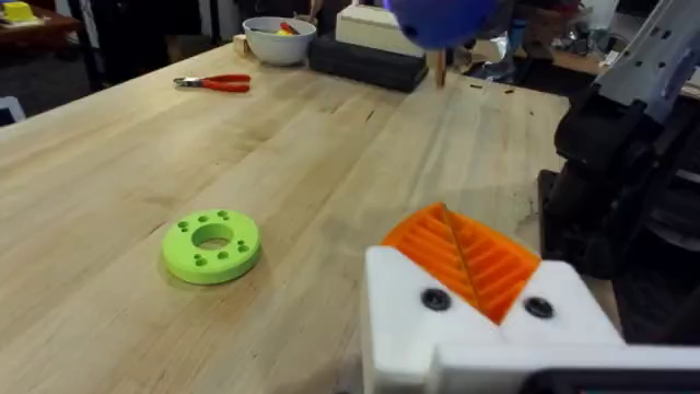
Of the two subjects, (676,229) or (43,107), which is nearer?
(676,229)

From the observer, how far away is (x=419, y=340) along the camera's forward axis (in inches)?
3.88

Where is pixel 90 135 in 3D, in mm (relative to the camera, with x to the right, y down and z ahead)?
(-349, -90, 542)

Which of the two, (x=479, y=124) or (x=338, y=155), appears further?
(x=479, y=124)

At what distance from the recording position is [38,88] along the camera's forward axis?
8.692 feet

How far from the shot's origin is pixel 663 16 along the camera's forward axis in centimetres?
34.5

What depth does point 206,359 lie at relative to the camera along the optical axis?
29.8 centimetres

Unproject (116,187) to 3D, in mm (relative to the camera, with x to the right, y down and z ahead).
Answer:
(-262, -15, 454)

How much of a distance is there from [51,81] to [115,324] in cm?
319.8

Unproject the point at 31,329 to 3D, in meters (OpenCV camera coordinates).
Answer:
(-0.240, 0.098, 0.302)

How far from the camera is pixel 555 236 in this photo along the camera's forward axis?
0.445 meters

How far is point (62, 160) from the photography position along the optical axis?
0.487 metres

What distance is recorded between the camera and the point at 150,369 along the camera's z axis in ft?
0.942

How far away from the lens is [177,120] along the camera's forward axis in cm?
60.0

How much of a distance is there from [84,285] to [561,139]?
47.5cm

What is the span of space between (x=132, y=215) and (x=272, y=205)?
0.145 m

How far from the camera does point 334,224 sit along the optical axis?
43.9 cm

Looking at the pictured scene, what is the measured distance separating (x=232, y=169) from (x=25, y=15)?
4.222ft

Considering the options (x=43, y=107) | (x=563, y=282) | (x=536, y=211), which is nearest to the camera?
(x=563, y=282)

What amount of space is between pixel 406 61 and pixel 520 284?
71.2 cm

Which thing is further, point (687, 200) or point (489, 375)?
point (687, 200)

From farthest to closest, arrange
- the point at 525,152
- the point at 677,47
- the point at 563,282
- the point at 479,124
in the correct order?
the point at 479,124 > the point at 525,152 > the point at 677,47 > the point at 563,282

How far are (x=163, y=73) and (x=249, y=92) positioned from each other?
175 millimetres
